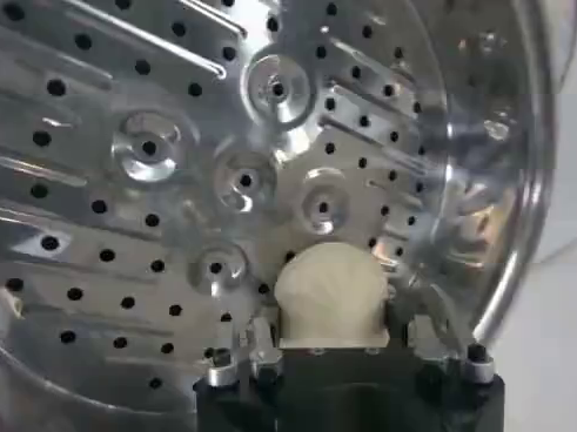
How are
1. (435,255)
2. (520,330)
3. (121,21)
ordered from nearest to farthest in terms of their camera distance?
(121,21) → (435,255) → (520,330)

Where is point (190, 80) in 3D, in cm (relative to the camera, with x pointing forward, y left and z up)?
(19.0, 4.7, 6.5)

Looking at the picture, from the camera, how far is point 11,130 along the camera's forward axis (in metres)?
0.17

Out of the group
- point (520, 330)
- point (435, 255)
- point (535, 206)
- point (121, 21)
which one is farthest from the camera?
point (520, 330)

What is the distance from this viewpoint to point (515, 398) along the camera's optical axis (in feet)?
1.22

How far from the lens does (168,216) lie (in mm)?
201

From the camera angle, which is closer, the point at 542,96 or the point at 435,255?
the point at 542,96

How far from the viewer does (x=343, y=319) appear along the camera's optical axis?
185mm

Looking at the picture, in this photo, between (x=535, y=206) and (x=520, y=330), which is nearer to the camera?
(x=535, y=206)

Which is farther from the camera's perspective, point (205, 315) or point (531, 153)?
point (205, 315)

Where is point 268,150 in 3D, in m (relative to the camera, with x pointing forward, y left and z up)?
(0.210, 0.010, 0.035)

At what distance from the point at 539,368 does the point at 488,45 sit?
36.4 cm

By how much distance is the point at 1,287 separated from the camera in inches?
7.11

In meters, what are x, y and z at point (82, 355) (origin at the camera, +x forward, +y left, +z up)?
(0.201, 0.104, -0.071)

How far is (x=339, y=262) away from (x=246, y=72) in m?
0.11

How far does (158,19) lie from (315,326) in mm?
161

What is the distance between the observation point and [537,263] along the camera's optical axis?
543 mm

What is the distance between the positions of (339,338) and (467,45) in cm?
17.3

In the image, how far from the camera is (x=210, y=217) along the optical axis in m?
0.21

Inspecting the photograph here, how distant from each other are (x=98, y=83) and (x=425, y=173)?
193 mm

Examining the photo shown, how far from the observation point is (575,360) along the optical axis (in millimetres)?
383

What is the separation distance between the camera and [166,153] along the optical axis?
0.19 m

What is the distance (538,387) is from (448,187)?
275 mm
